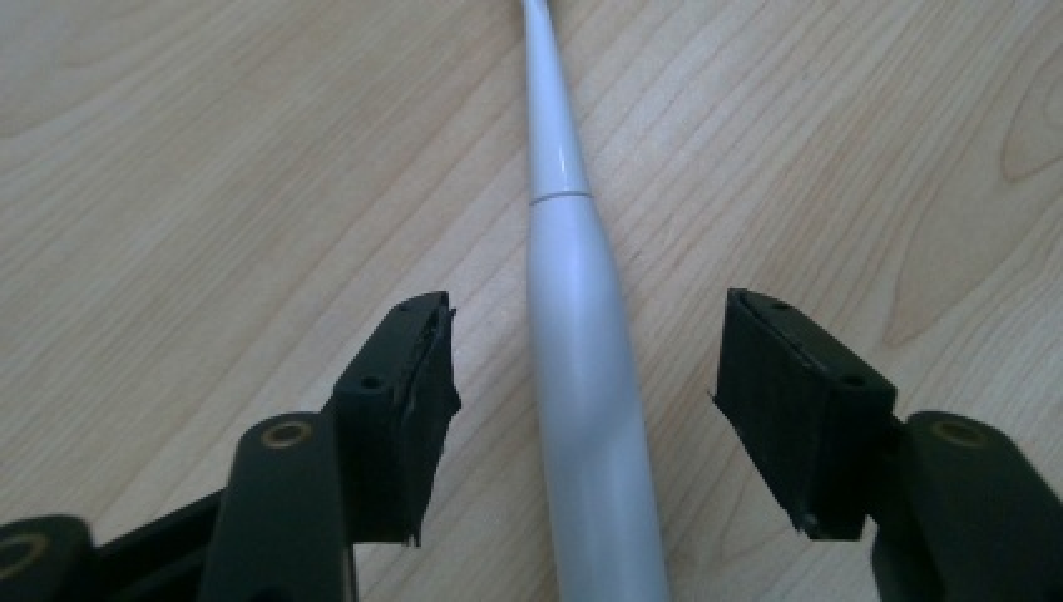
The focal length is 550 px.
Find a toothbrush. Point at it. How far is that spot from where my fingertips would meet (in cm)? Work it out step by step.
Where the fingertips would meet: at (578, 337), depth ≈ 11.4 cm
Toothbrush: at (592, 427), depth ≈ 10.1 cm
Ahead = object depth − fingertip depth = 10.1 − 11.4 = -1.3 cm
Right of the fingertips ≈ 0.2 cm
Down from the fingertips ≈ 1.6 cm
Distance = √(ahead² + right² + down²) = √((-1.3)² + 0.2² + 1.6²) = 2.1 cm
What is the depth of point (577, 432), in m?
0.10
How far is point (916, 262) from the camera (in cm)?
14.2
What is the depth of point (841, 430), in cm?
7.0
